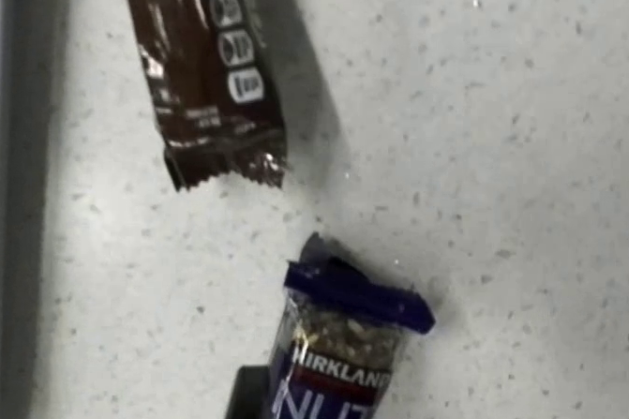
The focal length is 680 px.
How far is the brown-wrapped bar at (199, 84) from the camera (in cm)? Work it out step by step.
Actual size ≈ 3.1 cm
Edge pixels: (151, 96), (269, 67)
Size in pixels = √((269 − 151)² + (96 − 67)²) = 122 px
Distance from the camera = focal length × actual size ÷ size in pixels = 680 × 3.1 ÷ 122 = 17.3 cm
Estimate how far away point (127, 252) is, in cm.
20.5
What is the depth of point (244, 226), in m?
0.20
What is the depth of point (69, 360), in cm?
21.8
